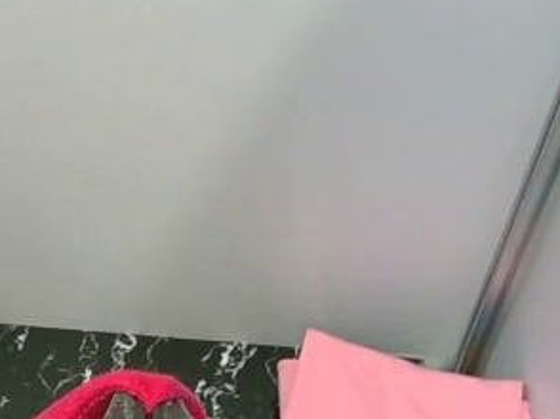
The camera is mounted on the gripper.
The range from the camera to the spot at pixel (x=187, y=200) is 0.827 m.
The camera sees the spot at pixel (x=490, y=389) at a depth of 0.817 m.
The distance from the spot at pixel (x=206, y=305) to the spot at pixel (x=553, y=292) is 0.384 m.
